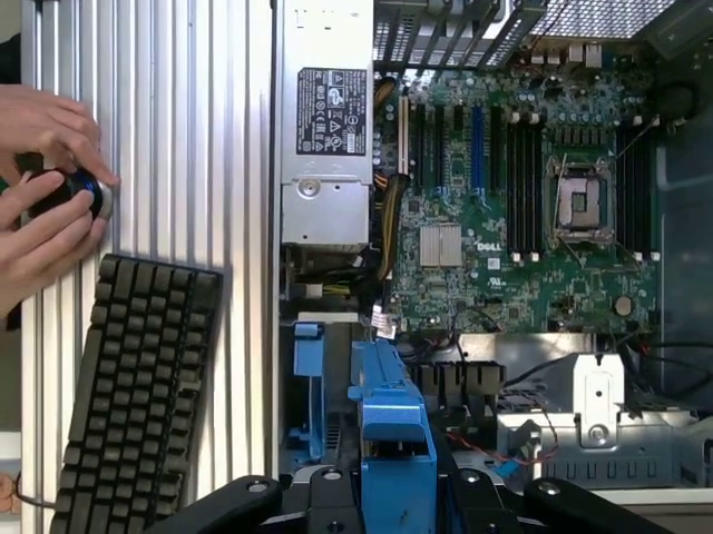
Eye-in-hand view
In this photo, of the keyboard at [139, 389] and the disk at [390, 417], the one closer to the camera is the disk.
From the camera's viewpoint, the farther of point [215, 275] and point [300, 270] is point [215, 275].
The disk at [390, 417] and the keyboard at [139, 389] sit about 407 millimeters from each other.
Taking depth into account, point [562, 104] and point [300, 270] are 349 millimeters apart.
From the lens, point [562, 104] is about 480 millimeters away.
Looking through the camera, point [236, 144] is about 479 millimeters away.
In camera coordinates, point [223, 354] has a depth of 477 millimeters.
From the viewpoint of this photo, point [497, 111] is 472 millimeters away.
